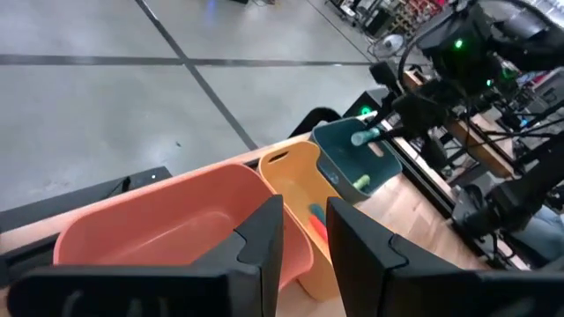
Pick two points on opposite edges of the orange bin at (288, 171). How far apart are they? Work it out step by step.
True span ≈ 20.3 cm
Edges: (286, 147), (338, 293)
Span in pixels = √((338 − 286)² + (293 − 147)²) = 155 px
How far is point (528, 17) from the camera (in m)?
0.36
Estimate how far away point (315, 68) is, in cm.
330.7
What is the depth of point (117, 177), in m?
1.22
